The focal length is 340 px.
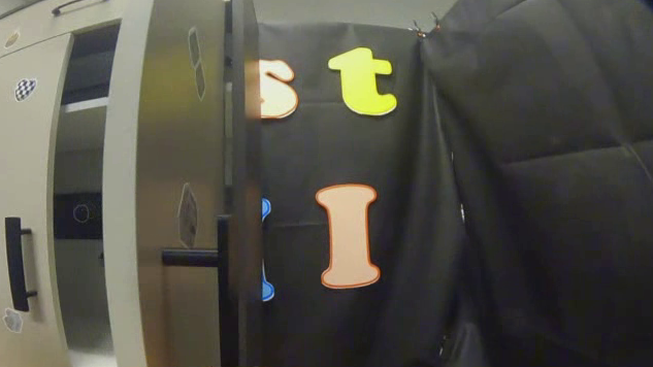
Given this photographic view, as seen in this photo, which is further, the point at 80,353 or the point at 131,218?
the point at 80,353

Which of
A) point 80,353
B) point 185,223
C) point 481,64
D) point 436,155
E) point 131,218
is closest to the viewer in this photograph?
point 131,218

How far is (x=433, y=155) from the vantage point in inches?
35.37

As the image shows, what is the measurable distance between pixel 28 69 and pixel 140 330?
1.053 ft

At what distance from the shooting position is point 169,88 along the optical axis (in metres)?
0.154

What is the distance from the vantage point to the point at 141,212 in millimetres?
113

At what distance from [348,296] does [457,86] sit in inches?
27.27

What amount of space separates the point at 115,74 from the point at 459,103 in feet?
2.775

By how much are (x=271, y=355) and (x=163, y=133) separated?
82.1 cm

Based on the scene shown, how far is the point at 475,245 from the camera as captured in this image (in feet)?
2.553

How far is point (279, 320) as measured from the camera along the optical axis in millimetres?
779

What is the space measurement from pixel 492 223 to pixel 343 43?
2.361 ft

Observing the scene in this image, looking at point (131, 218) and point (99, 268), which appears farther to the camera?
point (99, 268)

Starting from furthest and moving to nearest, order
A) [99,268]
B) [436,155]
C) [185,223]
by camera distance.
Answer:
[436,155] > [99,268] > [185,223]

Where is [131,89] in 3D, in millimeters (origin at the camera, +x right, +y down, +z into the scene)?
(-75, -47, 113)

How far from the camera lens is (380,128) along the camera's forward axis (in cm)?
91.7

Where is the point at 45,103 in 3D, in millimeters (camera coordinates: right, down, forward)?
(-237, -96, 210)

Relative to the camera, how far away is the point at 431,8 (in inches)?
39.10

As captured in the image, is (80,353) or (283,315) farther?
(283,315)

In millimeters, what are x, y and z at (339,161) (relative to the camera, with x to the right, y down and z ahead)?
(37, -67, 882)

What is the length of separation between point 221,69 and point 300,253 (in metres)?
0.593

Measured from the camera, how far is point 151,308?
11.2 centimetres

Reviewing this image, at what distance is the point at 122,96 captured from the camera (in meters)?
0.112
